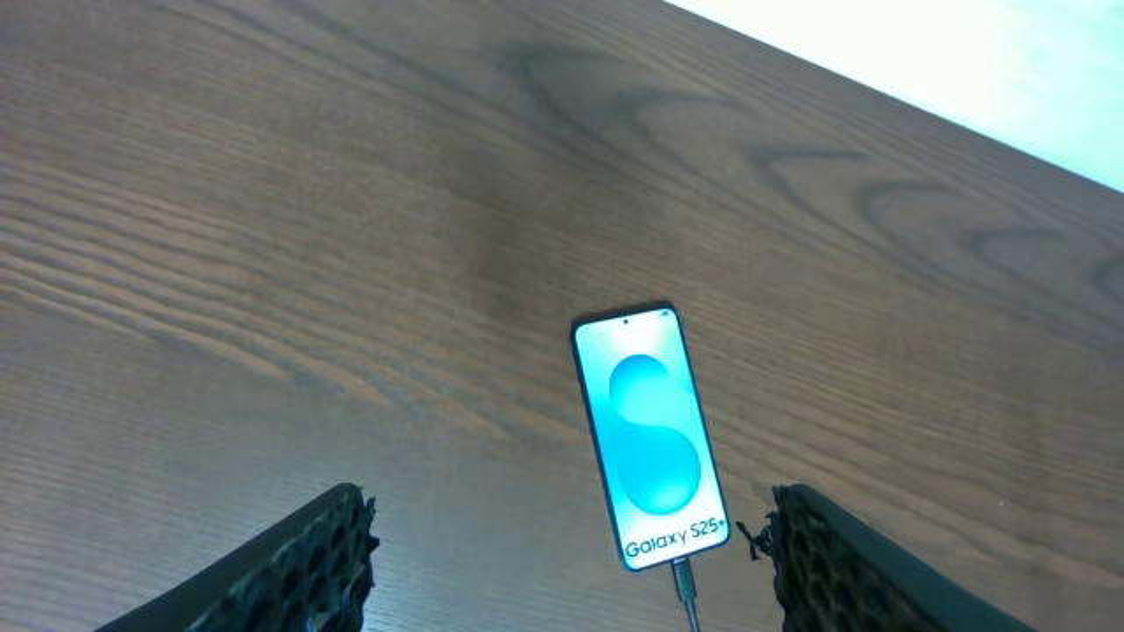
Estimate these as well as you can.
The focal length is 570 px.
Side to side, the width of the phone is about 7.4cm.
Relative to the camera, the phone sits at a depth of 35.8cm.
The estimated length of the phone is 16.1cm.
